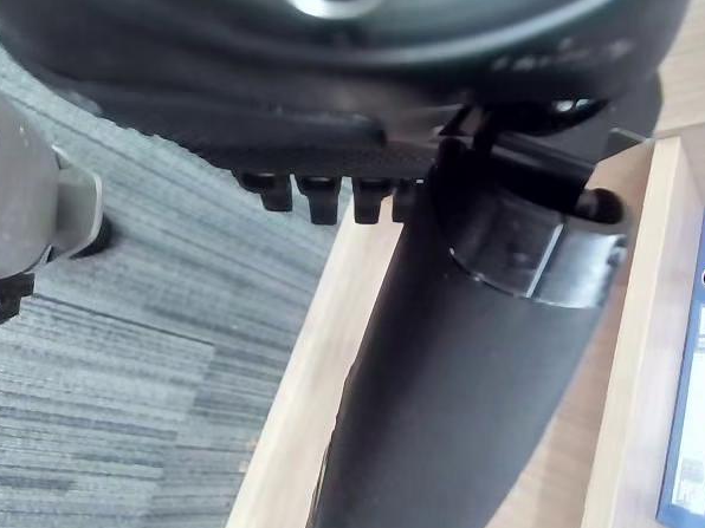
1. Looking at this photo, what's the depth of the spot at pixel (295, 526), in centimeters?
about 51.5 cm
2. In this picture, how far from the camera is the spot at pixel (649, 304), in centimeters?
about 23.8 cm
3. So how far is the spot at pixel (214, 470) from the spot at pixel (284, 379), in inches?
about 6.1 in
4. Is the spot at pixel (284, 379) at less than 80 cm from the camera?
yes
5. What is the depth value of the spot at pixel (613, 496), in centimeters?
about 20.9 cm
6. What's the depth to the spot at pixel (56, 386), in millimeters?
about 422 mm
